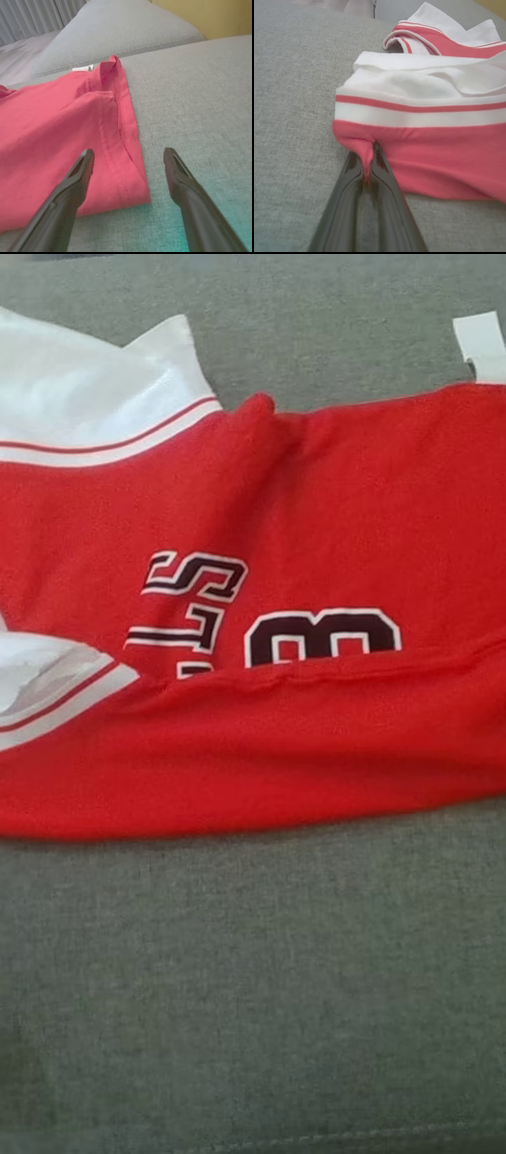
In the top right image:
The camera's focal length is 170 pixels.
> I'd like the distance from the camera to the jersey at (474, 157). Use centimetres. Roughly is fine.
11 centimetres
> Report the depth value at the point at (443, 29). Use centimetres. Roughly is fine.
25 centimetres
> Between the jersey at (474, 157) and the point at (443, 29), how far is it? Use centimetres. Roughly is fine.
21 centimetres
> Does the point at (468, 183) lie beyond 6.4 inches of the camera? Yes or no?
no
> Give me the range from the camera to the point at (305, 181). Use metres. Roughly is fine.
0.08 metres
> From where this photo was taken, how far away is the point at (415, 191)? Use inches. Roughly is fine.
4 inches
